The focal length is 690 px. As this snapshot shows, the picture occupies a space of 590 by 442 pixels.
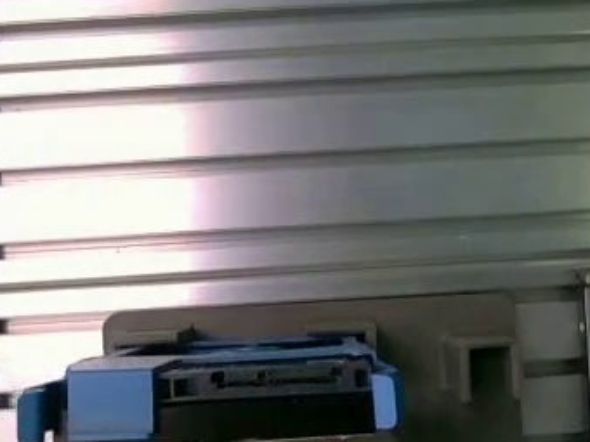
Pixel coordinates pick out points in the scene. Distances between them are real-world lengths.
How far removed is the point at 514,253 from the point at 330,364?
0.188 meters

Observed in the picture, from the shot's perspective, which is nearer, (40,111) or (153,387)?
(153,387)

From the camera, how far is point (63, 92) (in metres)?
0.379

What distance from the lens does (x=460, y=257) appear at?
366 millimetres

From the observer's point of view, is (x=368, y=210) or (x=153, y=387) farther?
(x=368, y=210)

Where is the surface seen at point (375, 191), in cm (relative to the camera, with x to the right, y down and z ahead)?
(4.4, -1.6, 37.0)

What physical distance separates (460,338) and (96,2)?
0.863 feet

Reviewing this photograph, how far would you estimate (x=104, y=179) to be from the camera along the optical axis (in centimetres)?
37.4

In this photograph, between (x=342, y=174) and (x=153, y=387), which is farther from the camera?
(x=342, y=174)

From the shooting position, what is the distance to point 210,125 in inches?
14.76

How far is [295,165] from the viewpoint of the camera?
0.372 metres

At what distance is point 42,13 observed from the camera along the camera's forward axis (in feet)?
1.255

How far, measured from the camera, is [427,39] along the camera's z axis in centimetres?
37.6

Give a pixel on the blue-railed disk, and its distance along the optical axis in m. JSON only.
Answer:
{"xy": [226, 396], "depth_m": 0.211}

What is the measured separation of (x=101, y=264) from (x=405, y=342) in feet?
0.548

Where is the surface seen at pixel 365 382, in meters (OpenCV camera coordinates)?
(0.022, 0.050, 0.210)

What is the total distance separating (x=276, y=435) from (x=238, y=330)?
15.3 cm

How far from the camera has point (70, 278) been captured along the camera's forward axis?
370 mm
